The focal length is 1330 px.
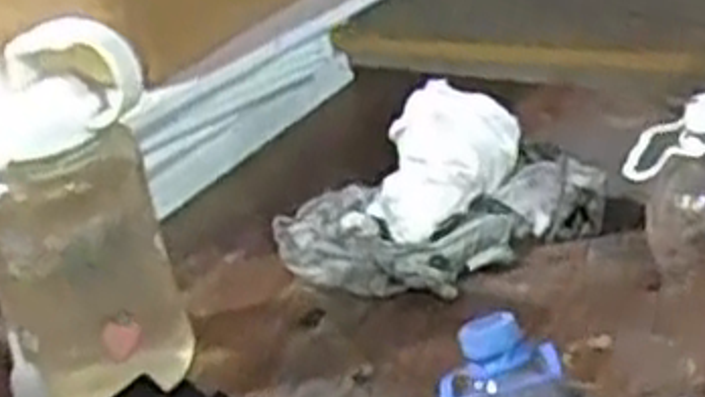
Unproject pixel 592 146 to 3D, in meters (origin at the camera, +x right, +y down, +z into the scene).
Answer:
(0.201, -0.043, 1.109)

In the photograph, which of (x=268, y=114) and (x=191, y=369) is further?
(x=268, y=114)

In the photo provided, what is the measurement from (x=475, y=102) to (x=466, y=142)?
41mm

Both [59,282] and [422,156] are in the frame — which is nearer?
[59,282]

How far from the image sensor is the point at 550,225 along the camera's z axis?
95.8 centimetres

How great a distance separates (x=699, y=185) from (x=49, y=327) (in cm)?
43.0

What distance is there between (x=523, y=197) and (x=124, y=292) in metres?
0.304

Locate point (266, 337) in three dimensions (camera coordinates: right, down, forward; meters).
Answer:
(-0.059, 0.095, 0.914)

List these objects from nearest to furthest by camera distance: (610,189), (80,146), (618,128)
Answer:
1. (80,146)
2. (610,189)
3. (618,128)

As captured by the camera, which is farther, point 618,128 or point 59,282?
point 618,128

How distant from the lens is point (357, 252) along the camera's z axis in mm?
954

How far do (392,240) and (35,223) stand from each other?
276mm

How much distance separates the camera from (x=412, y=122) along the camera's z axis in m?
1.012

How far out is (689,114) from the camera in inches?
33.67

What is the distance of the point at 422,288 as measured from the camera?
3.041ft

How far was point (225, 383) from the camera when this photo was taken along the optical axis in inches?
34.55

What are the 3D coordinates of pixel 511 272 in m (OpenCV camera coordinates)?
(0.112, 0.052, 0.931)

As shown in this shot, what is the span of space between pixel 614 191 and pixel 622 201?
0.092ft

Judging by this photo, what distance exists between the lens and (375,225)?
981 mm

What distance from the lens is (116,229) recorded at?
2.745ft

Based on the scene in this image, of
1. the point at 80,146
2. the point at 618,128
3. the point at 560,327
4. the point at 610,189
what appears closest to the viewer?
the point at 80,146

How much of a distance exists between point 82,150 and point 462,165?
0.309 meters

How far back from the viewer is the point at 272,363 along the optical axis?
89.5 centimetres
